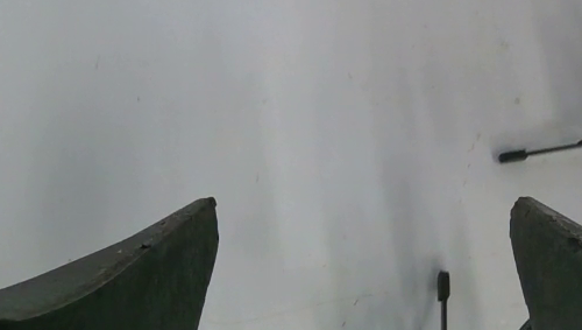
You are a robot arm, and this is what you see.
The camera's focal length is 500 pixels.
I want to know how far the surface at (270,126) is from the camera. About 429 mm
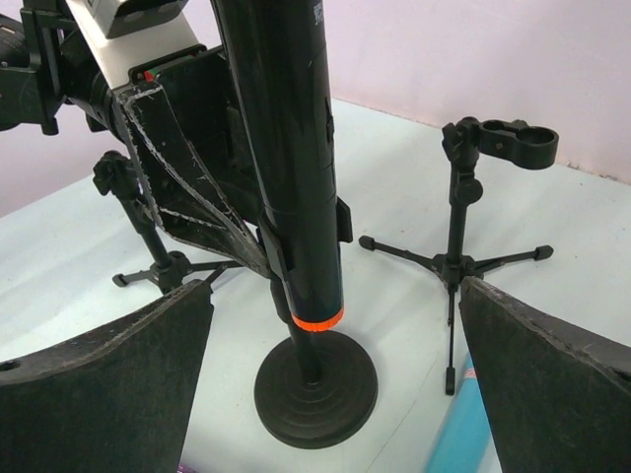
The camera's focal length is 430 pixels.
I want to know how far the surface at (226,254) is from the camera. About 264 mm
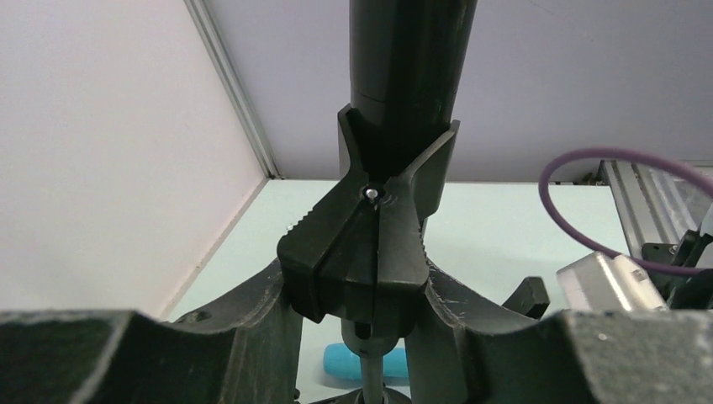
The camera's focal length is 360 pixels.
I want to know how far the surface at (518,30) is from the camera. About 573 mm
